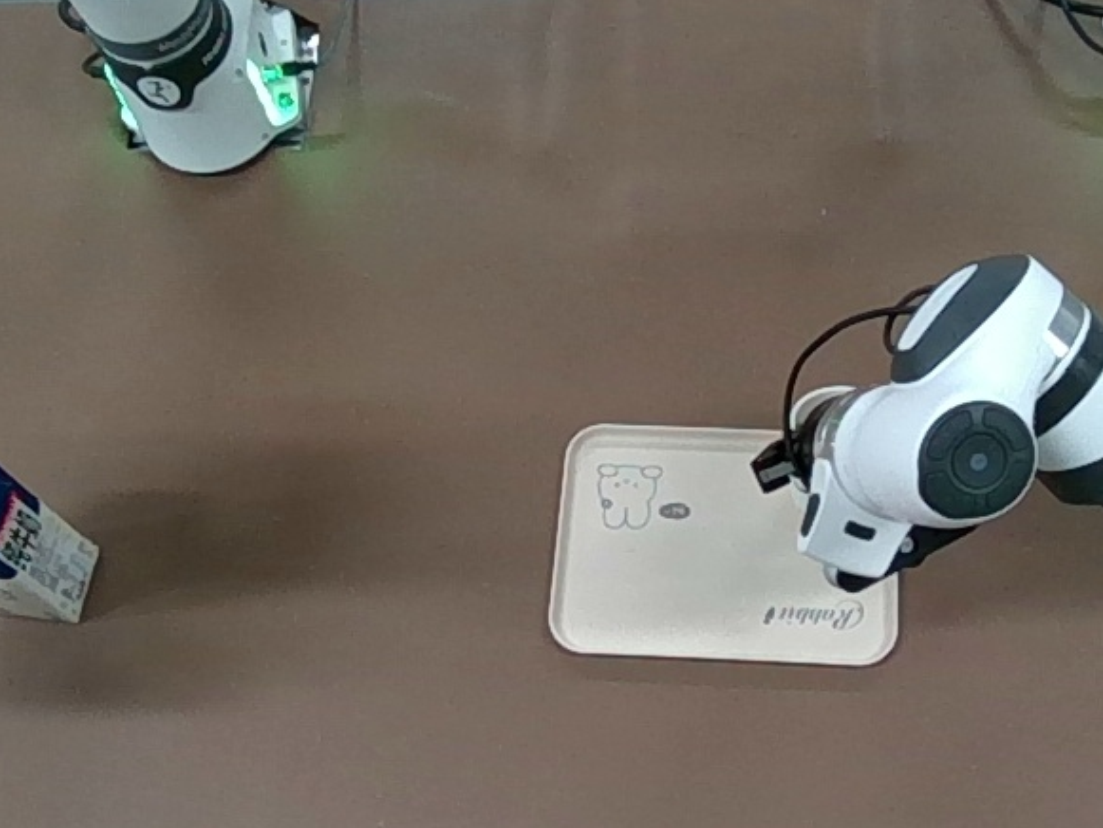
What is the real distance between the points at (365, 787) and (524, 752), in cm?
13.7
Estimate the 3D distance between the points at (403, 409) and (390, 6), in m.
0.49
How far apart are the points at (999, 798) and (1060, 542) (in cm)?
23.9
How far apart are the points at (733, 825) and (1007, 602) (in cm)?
30.8
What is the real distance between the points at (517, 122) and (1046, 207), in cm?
54.5
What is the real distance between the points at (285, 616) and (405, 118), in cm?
53.9
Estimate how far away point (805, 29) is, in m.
1.32
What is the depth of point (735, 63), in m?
1.31
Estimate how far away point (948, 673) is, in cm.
108.6
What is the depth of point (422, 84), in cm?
130.8
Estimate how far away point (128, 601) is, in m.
1.13
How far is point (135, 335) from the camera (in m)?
1.22
